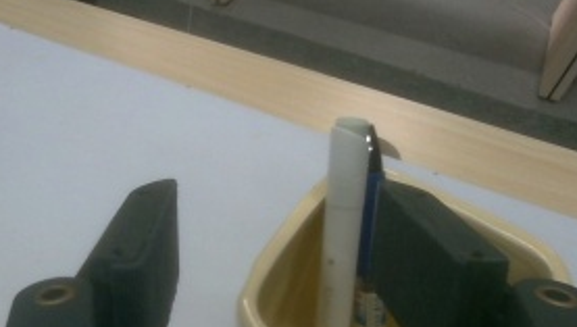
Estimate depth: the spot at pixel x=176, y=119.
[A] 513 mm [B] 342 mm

[B]

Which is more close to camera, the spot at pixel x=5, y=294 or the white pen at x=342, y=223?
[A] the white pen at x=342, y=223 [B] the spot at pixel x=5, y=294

[A]

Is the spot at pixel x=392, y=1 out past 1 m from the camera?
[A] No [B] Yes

[B]

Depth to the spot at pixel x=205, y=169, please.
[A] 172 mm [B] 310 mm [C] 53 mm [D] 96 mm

[B]

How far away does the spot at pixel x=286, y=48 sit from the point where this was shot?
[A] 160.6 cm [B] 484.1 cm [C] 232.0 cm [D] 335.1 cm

[A]

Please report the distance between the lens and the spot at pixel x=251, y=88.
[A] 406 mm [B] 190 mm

[A]

